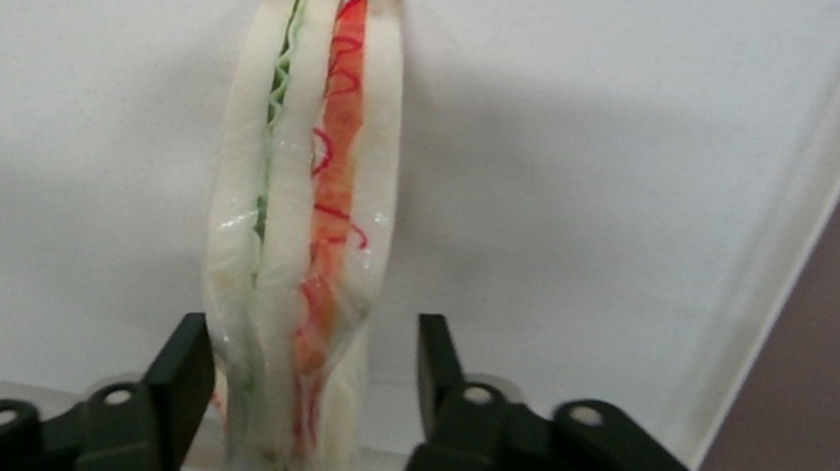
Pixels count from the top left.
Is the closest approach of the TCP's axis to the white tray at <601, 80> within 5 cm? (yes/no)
No

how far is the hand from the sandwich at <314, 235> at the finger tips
3.7 cm

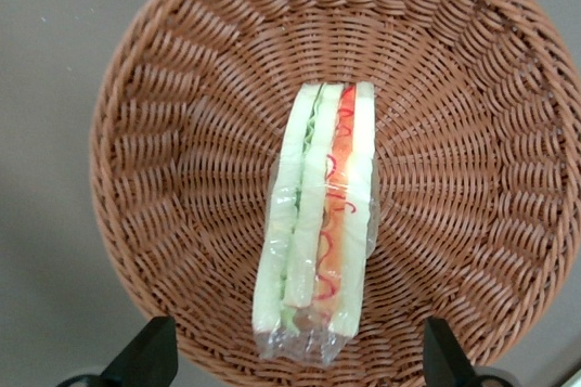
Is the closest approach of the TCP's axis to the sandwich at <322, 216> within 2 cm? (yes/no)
No

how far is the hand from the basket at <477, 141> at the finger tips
17.6 cm

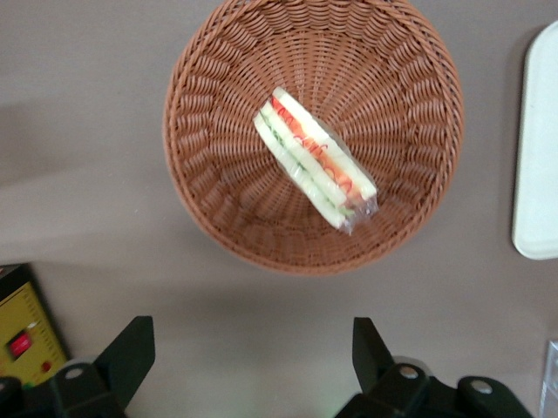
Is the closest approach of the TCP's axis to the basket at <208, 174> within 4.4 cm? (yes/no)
No

